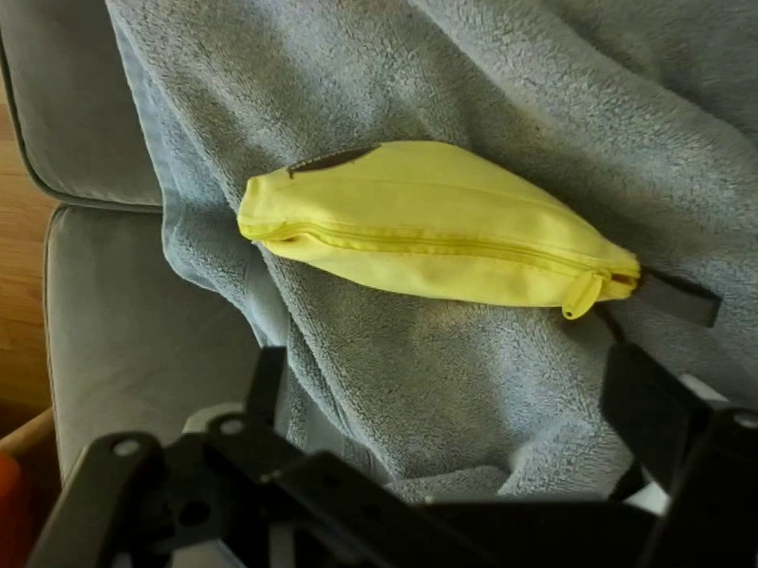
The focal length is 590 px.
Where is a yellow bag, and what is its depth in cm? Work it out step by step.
Position in the image: (440, 221)
Endpoints: (245, 191), (626, 249)
Apparent size = sqrt((626 - 245)^2 + (249 - 191)^2) = 385 px
Actual size: about 19.4 cm
Depth = focal length * actual size / apparent size = 590 * 19.4 / 385 = 29.7 cm
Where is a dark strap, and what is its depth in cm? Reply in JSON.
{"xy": [680, 297], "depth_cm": 25.8}
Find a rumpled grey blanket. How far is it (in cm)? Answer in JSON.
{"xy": [495, 394], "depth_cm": 34.0}
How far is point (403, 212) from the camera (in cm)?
28.9
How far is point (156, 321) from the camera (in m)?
0.457
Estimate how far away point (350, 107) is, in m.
0.332
